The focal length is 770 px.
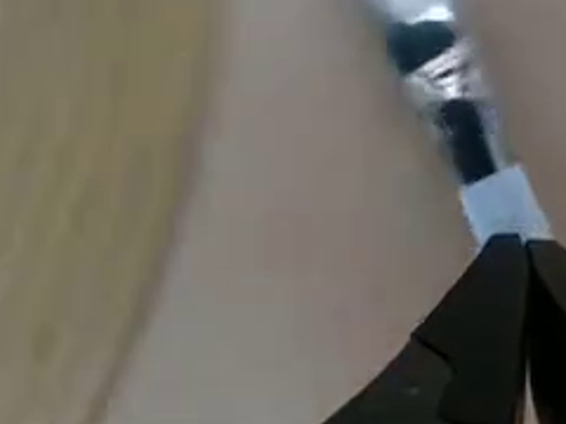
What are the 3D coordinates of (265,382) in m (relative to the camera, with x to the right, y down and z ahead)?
(-0.002, 0.024, 0.115)

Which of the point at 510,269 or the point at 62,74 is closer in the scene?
the point at 510,269

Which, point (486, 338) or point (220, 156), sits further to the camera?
point (220, 156)

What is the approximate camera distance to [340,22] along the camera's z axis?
10.3 centimetres

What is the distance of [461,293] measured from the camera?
0.085m

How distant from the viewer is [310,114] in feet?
0.344

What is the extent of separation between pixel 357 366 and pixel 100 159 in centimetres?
4.5

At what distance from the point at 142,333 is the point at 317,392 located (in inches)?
1.02

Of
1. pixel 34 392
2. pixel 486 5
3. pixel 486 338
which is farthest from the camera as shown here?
pixel 34 392

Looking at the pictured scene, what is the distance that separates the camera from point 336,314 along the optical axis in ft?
0.365

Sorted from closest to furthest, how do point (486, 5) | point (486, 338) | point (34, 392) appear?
point (486, 338), point (486, 5), point (34, 392)

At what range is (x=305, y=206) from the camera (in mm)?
108

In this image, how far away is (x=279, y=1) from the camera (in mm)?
104

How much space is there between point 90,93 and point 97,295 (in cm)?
2.8

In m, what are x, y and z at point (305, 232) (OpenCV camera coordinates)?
(0.003, 0.003, 0.109)

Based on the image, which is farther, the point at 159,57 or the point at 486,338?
the point at 159,57

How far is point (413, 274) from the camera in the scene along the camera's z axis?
10.8 centimetres

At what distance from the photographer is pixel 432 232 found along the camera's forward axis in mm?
106

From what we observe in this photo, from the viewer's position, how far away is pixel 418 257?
10.8 cm

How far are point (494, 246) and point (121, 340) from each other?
0.178ft

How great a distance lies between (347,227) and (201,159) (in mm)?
22

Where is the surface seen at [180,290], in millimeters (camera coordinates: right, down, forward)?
(-13, 11, 113)
